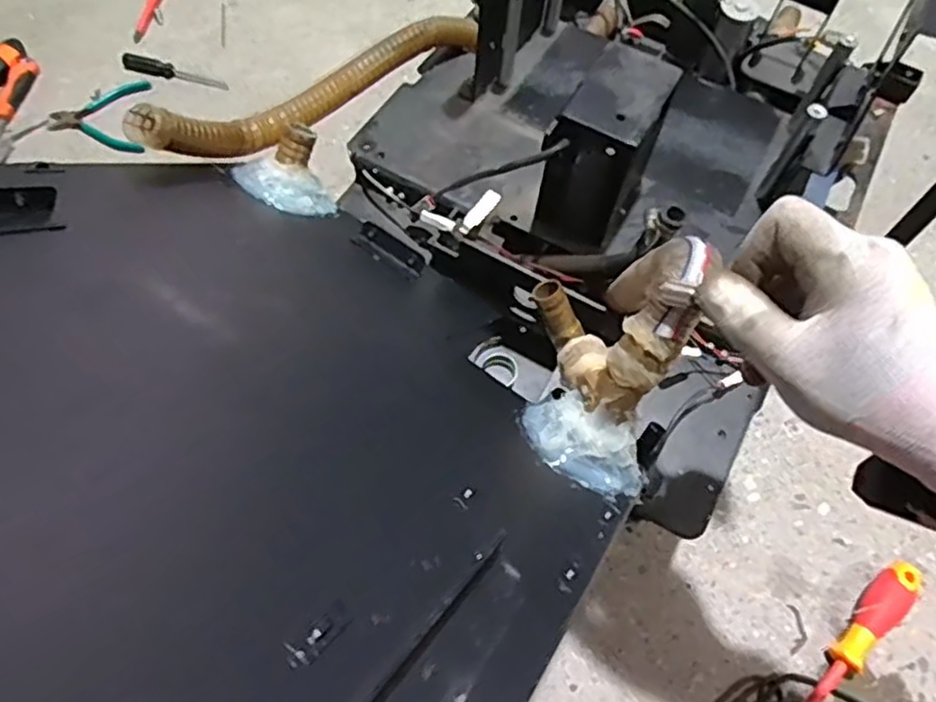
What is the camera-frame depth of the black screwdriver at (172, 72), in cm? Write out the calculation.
Edge pixels: (121, 59), (227, 84)
True size across the view ≈ 14.2 cm
Apparent size = √((227 - 121)² + (84 - 59)²) = 109 px
Focal length ≈ 690 px
Depth = focal length · true size / apparent size = 690 · 14.2 / 109 = 89.9 cm
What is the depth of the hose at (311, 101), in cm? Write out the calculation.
Edge pixels: (133, 142), (477, 41)
True size across the view ≈ 30.1 cm
Apparent size = √((477 - 133)² + (142 - 41)²) = 359 px
Depth = focal length · true size / apparent size = 690 · 30.1 / 359 = 57.9 cm
